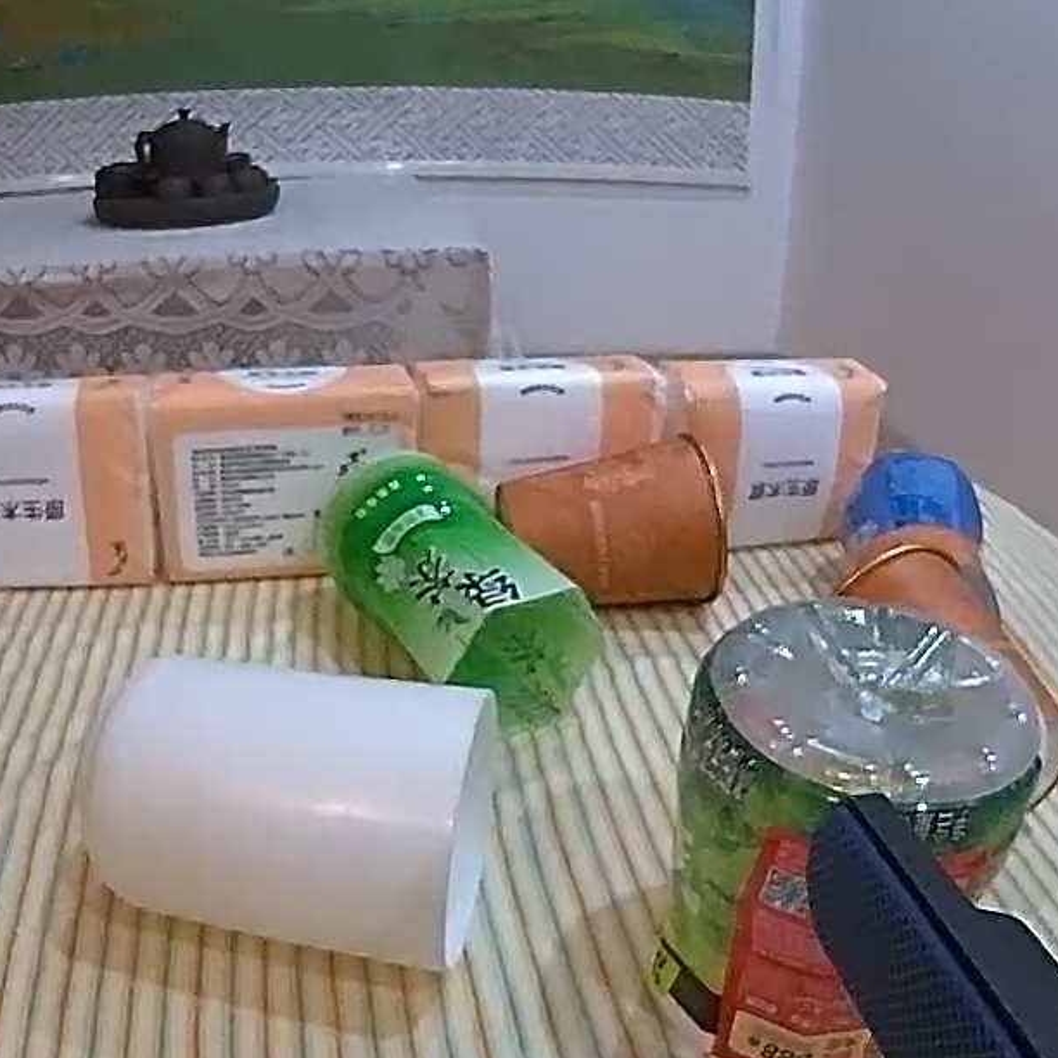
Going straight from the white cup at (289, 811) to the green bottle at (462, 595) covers 12.5 cm.
